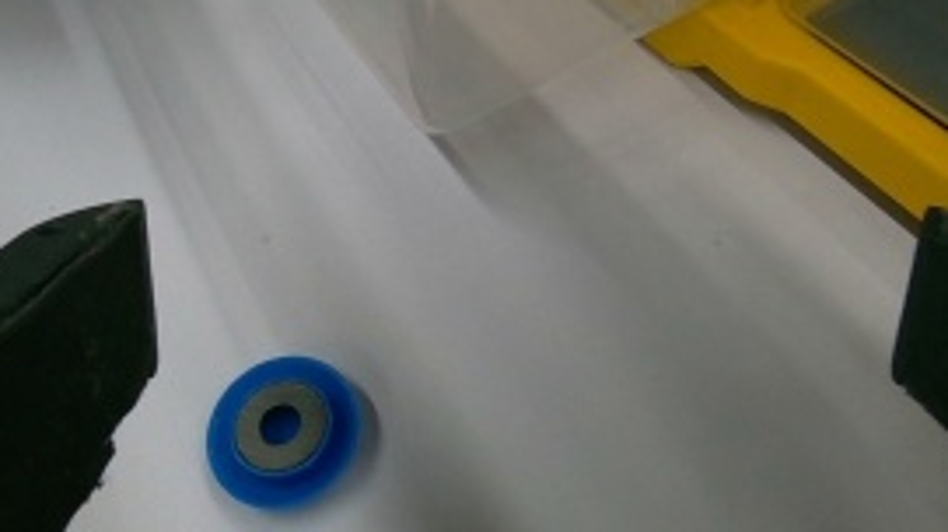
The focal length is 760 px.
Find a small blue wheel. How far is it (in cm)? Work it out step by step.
Pixel: (285, 425)
Endpoints: (227, 490), (341, 376)
Apparent size = sqrt((341 - 227)^2 + (490 - 376)^2) = 161 px
Real size ≈ 2.8 cm
Depth = focal length * real size / apparent size = 760 * 2.8 / 161 = 13.2 cm
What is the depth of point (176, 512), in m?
0.142
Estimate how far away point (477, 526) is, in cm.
13.7
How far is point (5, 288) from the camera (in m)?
0.065
